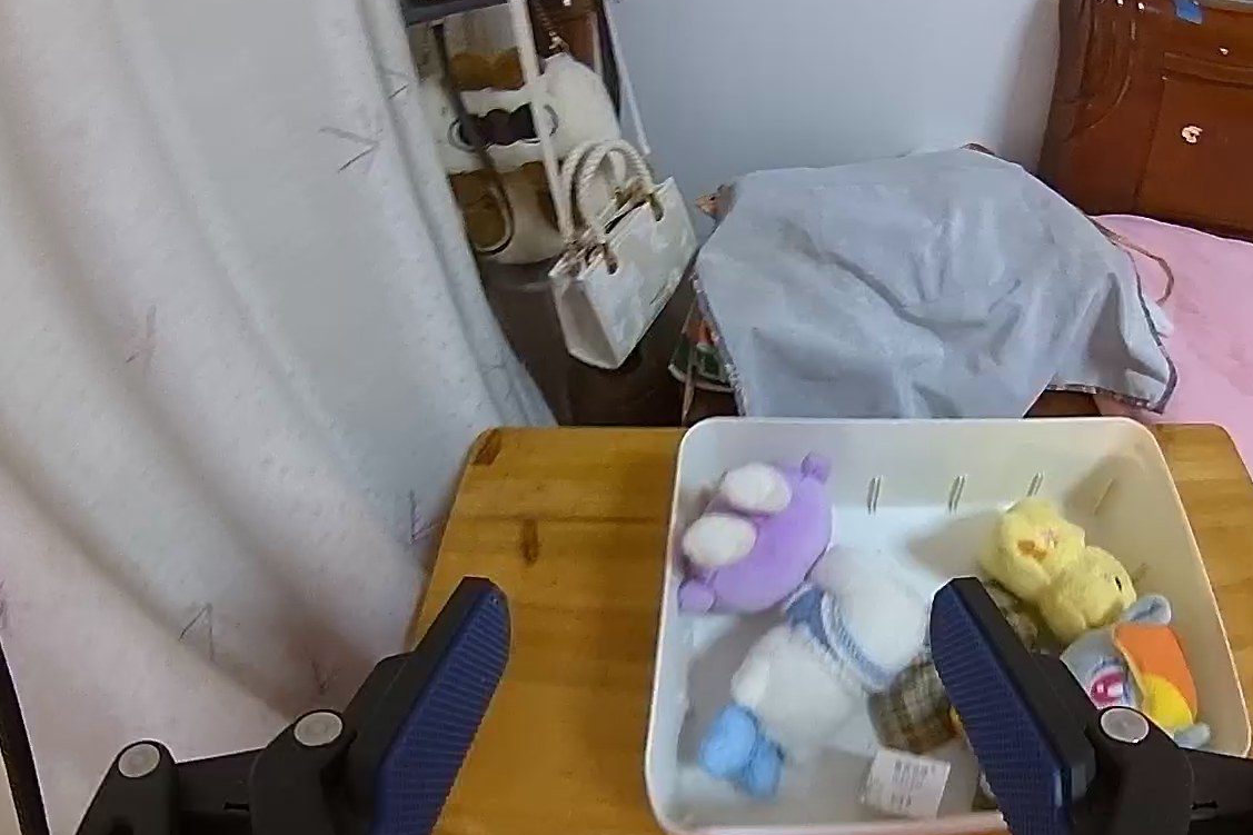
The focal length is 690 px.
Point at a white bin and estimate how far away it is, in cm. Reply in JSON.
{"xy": [918, 490], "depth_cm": 43.1}
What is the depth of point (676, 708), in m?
0.332
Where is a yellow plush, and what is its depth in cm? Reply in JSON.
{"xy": [1030, 546], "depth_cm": 35.4}
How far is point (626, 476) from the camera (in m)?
0.485
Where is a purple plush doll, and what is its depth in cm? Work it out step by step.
Pixel: (757, 540)
Endpoints: (755, 464), (755, 612)
Size in pixels = 612 - 464 = 148 px
Physical size ~ 8.1 cm
Depth = focal length * physical size / size in pixels = 690 * 8.1 / 148 = 37.8 cm
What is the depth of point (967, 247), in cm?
72.7
